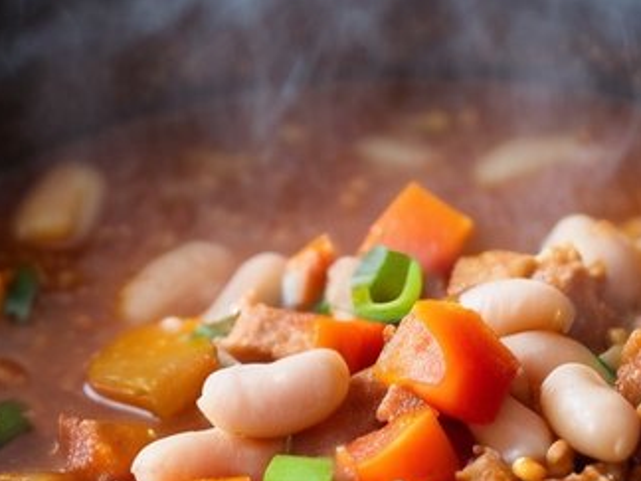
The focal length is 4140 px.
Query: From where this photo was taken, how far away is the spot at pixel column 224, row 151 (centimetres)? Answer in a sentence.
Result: The range from the camera to the spot at pixel column 224, row 151 is 72.5cm.
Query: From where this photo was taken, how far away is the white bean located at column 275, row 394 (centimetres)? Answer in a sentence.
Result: The range from the camera to the white bean located at column 275, row 394 is 62.1cm.
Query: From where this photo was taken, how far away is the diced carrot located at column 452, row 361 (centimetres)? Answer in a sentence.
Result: The range from the camera to the diced carrot located at column 452, row 361 is 61.8cm.
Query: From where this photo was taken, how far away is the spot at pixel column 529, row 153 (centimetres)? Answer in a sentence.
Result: The range from the camera to the spot at pixel column 529, row 153 is 72.0cm.
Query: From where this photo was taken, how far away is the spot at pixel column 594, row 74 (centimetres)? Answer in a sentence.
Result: The range from the camera to the spot at pixel column 594, row 74 is 72.5cm.
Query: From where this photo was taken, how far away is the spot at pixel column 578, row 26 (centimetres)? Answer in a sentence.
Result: The range from the camera to the spot at pixel column 578, row 26 is 71.7cm.
